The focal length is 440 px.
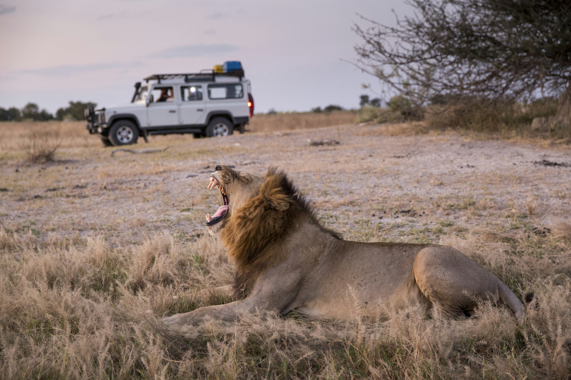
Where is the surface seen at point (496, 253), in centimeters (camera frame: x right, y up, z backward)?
(210, -63, -442)

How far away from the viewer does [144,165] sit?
457 inches

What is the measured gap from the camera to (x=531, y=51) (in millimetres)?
10977

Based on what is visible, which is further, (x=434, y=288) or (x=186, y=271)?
(x=186, y=271)

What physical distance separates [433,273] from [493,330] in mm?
483

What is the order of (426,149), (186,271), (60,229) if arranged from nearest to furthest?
1. (186,271)
2. (60,229)
3. (426,149)

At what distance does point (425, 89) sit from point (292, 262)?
11261 millimetres

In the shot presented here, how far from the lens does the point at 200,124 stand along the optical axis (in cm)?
1891

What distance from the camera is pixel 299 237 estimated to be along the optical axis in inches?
132

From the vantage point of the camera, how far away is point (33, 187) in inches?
367

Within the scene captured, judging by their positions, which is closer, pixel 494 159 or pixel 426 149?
pixel 494 159

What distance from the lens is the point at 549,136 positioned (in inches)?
481

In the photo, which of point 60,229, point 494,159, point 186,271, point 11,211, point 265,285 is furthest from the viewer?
point 494,159

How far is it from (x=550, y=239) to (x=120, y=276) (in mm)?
4607

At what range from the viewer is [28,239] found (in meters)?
5.46

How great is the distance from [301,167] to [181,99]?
1000 centimetres

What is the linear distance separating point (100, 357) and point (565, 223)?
4948mm

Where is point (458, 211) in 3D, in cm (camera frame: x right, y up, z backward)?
(250, -30, -641)

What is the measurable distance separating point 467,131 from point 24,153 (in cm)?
1456

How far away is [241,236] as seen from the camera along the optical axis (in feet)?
10.9

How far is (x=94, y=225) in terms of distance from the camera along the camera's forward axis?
246 inches

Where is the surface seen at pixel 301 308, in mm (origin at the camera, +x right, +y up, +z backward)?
(116, -878, -3264)

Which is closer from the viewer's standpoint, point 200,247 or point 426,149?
point 200,247
